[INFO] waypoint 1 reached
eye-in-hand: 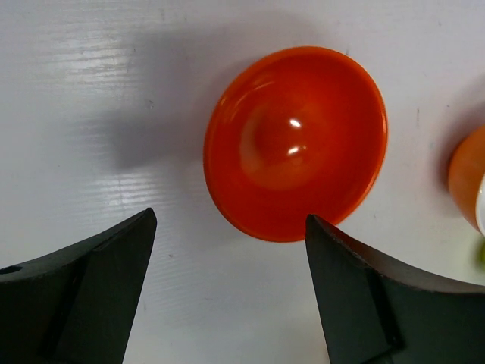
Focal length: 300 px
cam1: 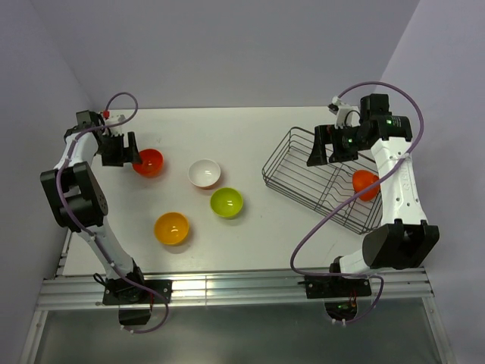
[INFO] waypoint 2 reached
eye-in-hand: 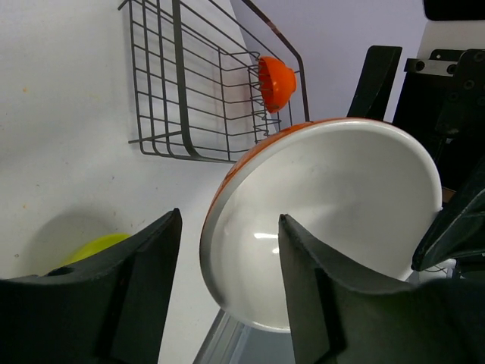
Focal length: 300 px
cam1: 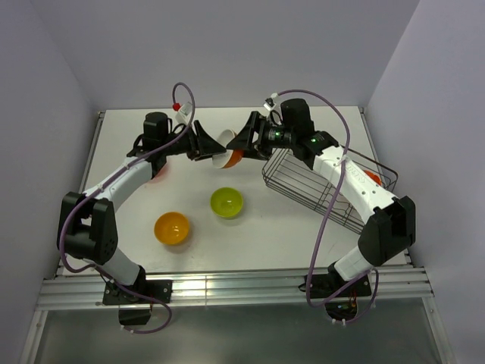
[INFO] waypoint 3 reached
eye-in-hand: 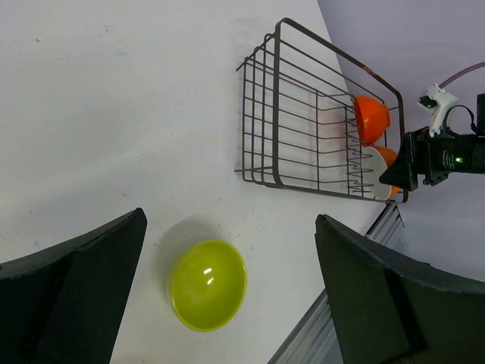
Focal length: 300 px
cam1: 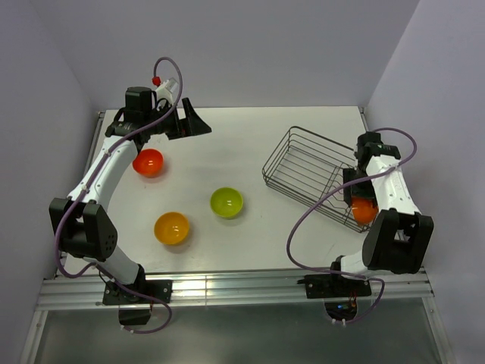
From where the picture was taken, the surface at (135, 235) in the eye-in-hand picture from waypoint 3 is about 13.6 cm away.
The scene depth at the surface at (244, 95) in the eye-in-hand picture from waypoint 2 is 61.9 cm.
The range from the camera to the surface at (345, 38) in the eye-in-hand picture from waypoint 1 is 20.4 cm.
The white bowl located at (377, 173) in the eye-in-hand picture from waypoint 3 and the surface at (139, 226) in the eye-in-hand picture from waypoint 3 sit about 54.2 cm from each other.
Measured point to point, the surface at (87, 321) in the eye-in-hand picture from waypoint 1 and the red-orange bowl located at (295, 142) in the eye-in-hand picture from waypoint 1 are 15.8 cm apart.
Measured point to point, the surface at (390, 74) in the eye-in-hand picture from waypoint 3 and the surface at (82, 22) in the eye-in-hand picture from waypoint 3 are 64.1 cm apart.
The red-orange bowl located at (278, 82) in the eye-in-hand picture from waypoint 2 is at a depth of 54.3 cm.
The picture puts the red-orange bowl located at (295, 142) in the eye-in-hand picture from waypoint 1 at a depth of 20.2 cm.
